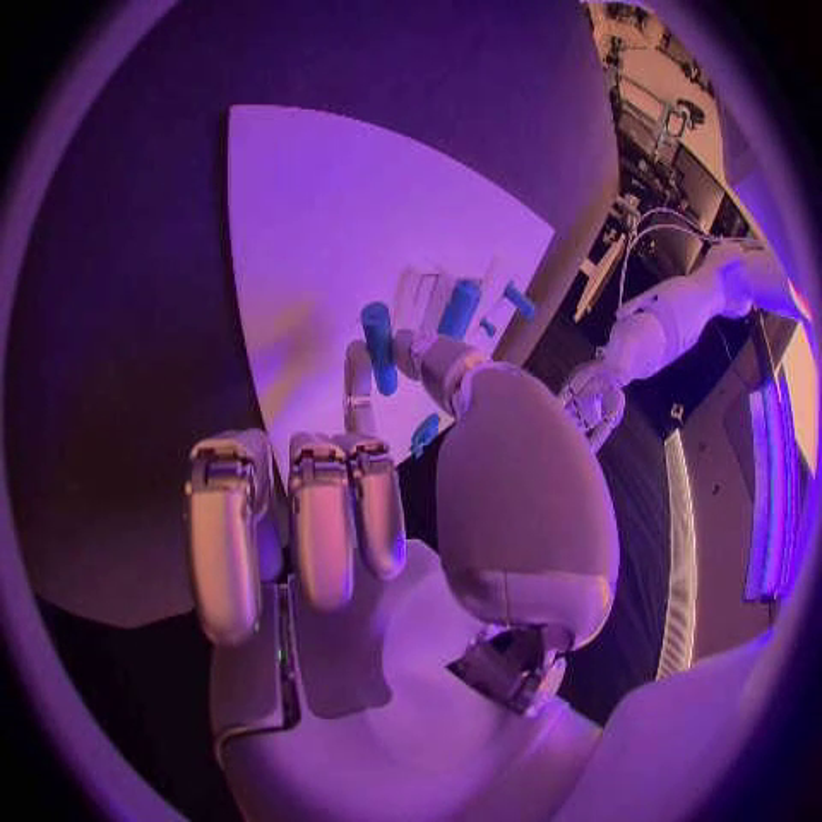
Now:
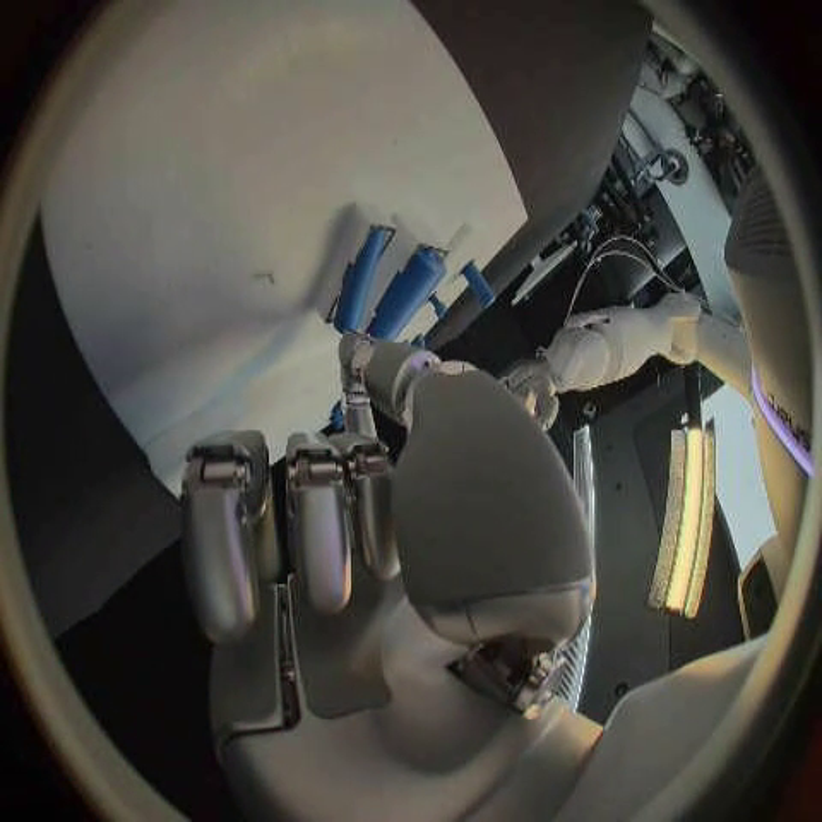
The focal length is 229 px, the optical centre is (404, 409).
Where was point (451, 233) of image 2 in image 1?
[485, 264]
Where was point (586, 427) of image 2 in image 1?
[676, 431]
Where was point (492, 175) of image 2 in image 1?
[503, 209]
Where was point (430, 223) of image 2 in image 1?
[465, 262]
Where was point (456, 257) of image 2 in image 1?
[496, 284]
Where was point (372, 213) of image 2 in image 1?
[420, 267]
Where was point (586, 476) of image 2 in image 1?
[681, 484]
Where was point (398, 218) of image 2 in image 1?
[439, 264]
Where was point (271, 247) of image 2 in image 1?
[359, 301]
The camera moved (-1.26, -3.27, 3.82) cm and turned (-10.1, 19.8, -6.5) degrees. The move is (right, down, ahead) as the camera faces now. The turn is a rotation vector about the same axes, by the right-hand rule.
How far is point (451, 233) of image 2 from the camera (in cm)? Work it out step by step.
In image 1: (485, 264)
Lens distortion: too large to triangulate
Depth by eye ≈ 15.9 cm
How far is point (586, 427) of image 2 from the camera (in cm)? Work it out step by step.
In image 1: (676, 431)
Lens distortion: too large to triangulate
Depth by eye ≈ 257.2 cm
